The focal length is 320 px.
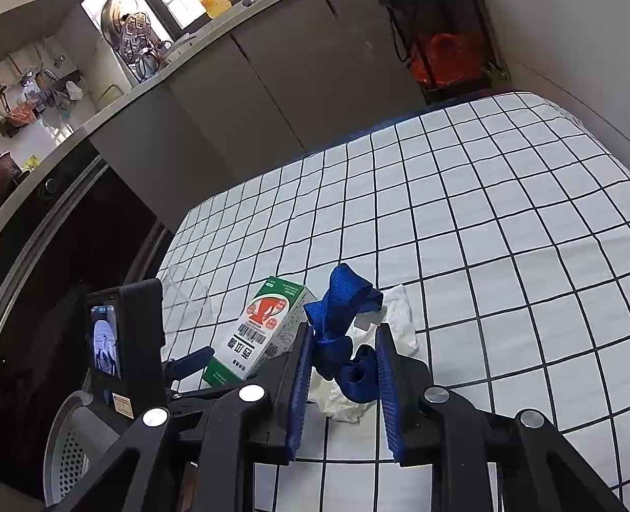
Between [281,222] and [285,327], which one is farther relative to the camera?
[281,222]

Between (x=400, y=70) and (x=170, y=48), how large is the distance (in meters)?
1.18

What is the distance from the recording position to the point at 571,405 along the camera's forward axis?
0.13 m

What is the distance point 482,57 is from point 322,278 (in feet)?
2.36

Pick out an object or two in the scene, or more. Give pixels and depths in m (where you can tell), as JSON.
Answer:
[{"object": "bunched blue strap", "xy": [341, 301], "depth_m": 0.114}, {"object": "tissue", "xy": [400, 316], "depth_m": 0.237}, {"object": "white perforated basket", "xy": [74, 440]}, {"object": "wall", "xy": [597, 15]}, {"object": "carton", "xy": [259, 332], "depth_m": 0.264}, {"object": "kitchen counter", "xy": [218, 46], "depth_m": 0.945}]

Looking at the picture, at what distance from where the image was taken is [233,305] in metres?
0.35

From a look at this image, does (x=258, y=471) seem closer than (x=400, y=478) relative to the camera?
No

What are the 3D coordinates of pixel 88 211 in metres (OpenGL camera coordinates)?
(-0.623, 0.123, -0.694)

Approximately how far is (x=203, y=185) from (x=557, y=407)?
4.124 feet

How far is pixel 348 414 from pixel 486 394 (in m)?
0.10

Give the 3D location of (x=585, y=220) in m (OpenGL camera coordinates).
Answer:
(0.226, 0.032, -0.192)

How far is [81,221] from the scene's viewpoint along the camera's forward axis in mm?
668

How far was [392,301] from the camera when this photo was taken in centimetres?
25.0

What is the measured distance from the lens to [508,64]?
1.835 feet

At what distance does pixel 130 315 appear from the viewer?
5.79 inches

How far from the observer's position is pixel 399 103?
106.0 cm

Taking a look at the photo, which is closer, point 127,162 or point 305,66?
point 127,162

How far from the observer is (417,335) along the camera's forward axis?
0.22m
